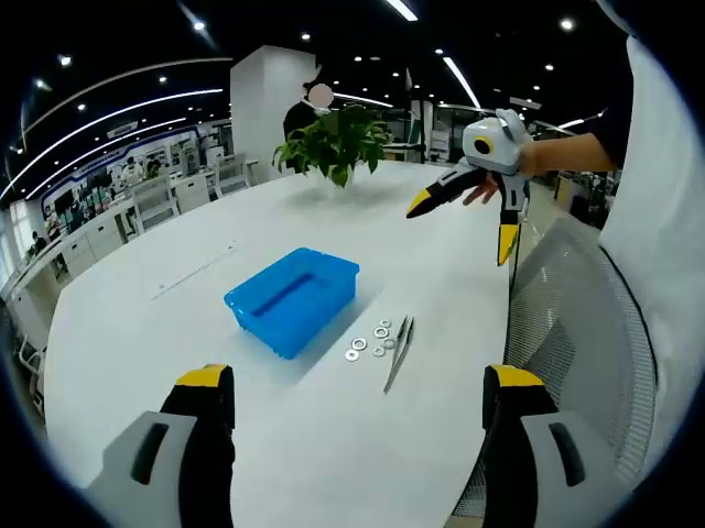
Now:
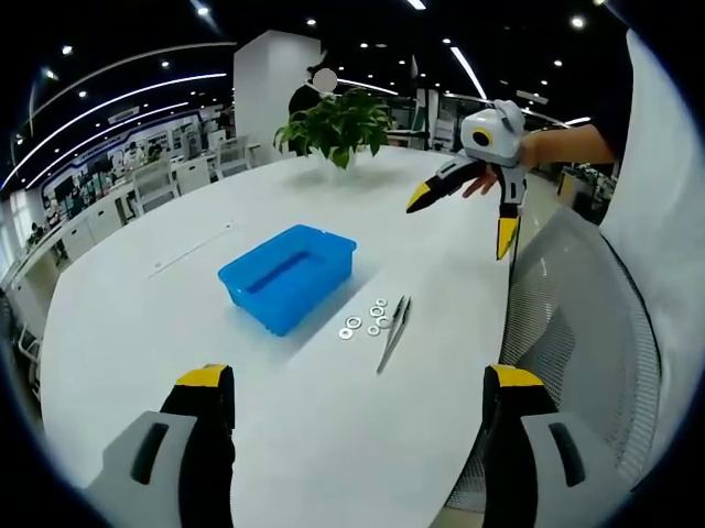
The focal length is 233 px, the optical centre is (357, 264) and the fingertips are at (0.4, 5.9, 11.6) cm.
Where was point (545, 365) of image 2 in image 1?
[545, 375]
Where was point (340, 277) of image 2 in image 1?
[344, 300]
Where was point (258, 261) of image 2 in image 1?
[263, 284]
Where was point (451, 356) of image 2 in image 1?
[454, 373]
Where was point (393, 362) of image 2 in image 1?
[398, 381]
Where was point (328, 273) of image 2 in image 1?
[332, 296]
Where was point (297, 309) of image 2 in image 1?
[304, 332]
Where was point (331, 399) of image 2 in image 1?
[339, 419]
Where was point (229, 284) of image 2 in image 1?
[235, 308]
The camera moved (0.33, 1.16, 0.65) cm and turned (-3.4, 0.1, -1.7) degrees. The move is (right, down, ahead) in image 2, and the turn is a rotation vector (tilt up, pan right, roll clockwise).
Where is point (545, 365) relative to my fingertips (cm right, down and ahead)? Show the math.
Same point in image 1: (545, 375)
Lens distortion: too large to triangulate
Estimated depth ≈ 18.3 cm
Right of the camera ≈ 21.8 cm
Down from the camera ≈ 11.7 cm
From the fingertips = (right, down, depth) − fingertips = (21.8, 11.7, 18.3) − (0.4, 5.9, 11.6) = (21.4, 5.8, 6.7) cm
Is that point where the fingertips would close? no
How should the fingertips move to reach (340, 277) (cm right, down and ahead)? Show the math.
Same point in image 1: (344, 300)
Lens distortion: small
Without the rotation = (344, 300) rotated by (3.4, -0.1, 1.7) degrees = (343, 286)
Shift in y = 286 − 277 = 9 px, too small to triangulate
Estimated depth ≈ 33.3 cm
Right of the camera = (x − centre x) × depth ÷ focal length = (340 − 357) × 33.3 ÷ 233 = -2.4 cm
Down from the camera = (y − centre y) × depth ÷ focal length = (277 − 264) × 33.3 ÷ 233 = 1.9 cm
From the fingertips = (right, down, depth) − fingertips = (-2.4, 1.9, 33.3) − (0.4, 5.9, 11.6) = (-2.8, -4.0, 21.7) cm
Is that point where the fingertips would close? no
